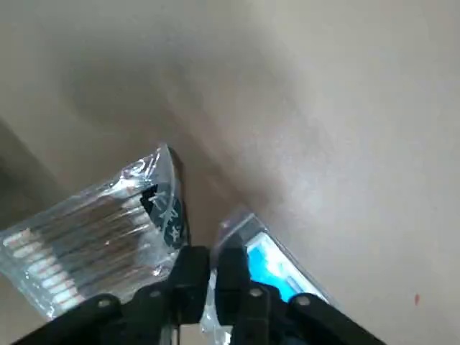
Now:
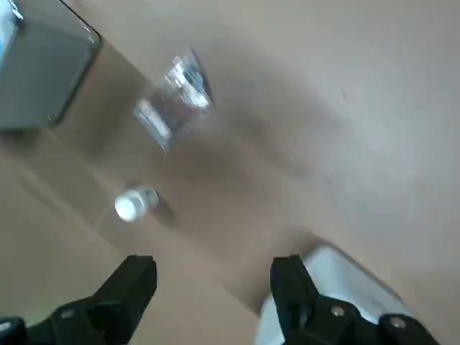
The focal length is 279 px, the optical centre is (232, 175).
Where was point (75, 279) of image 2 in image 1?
out of view
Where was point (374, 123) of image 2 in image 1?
[440, 329]
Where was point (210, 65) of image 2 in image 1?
[190, 168]
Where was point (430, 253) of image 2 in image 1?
out of view
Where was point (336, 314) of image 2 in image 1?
on the gripper
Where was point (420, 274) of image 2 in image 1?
out of view
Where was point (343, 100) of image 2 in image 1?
[409, 287]
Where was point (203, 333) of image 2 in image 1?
out of view
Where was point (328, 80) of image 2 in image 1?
[397, 252]
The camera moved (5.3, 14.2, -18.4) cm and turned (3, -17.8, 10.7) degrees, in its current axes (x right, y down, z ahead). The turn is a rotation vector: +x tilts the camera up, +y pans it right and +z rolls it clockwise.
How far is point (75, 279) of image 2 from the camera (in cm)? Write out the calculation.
In image 1: out of view, so can't triangulate
Estimated depth: about 48.2 cm
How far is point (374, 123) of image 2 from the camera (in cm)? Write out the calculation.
In image 1: (440, 329)
Lens distortion: small
Corrected for the turn = (440, 329) rotated by (-3, 17.8, -10.7) degrees = (682, 347)
Shift in x = 682 - 374 = 308 px
Pixels from centre = 682 - 232 = 450 px
Depth = (focal length * move right - pixels from centre * move ahead) / shift = (279 * 5.3 - 450 * (-18.4)) / 308 = (1478.7 - (-8280)) / 308 = 9758.7 / 308 = 31.7 cm
